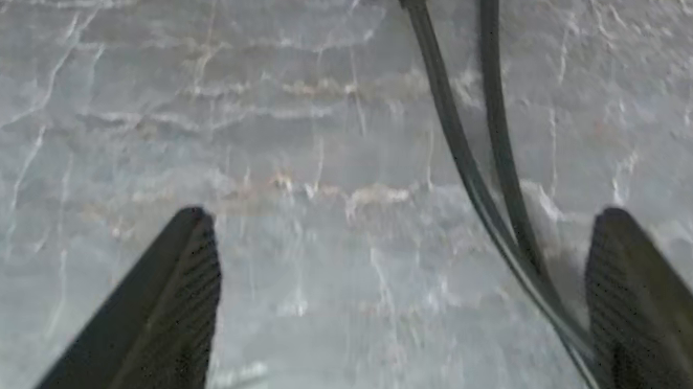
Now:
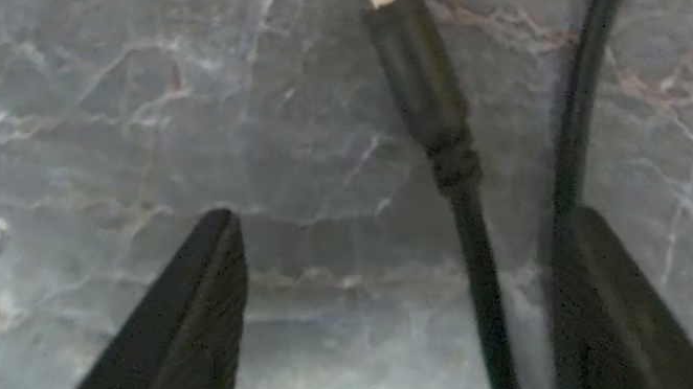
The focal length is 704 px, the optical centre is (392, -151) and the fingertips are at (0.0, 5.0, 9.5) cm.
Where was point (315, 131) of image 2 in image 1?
out of view
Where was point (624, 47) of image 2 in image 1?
out of view
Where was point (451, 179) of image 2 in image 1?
out of view
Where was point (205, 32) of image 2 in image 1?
out of view
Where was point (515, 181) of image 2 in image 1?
[455, 15]
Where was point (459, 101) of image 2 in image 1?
out of view
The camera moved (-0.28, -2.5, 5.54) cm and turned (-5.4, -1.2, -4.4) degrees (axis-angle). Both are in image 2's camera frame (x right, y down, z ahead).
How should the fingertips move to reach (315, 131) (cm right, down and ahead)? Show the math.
Match in image 1: out of view, so can't triangulate
Depth ≈ 10.1 cm
Right of the camera ≈ -1.1 cm
Down from the camera ≈ 3.8 cm
From the fingertips = (right, down, depth) - fingertips = (-1.1, 3.8, 10.1) - (0.0, 5.0, 9.5) = (-1.1, -1.2, 0.6) cm
Between the fingers? maybe
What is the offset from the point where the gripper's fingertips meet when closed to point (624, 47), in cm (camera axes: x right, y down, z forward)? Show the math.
Match in image 1: out of view, so can't triangulate
Depth ≈ 10.6 cm
Right of the camera ≈ 3.5 cm
Down from the camera ≈ 2.8 cm
From the fingertips = (right, down, depth) - fingertips = (3.5, 2.8, 10.6) - (0.0, 5.0, 9.5) = (3.5, -2.2, 1.1) cm
Between the fingers? no
